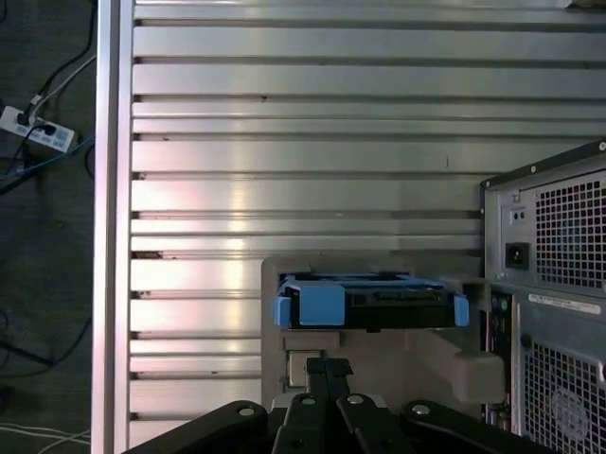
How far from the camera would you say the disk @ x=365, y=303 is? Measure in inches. Approx. 8.8 in
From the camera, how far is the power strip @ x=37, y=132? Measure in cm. Approx. 118.6 cm
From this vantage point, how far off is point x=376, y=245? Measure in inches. Approx. 15.0 in
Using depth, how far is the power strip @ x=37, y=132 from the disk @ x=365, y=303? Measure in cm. Approx. 135.2 cm
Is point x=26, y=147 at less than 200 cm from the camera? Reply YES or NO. YES
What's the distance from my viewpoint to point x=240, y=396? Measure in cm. Approx. 37.3 cm
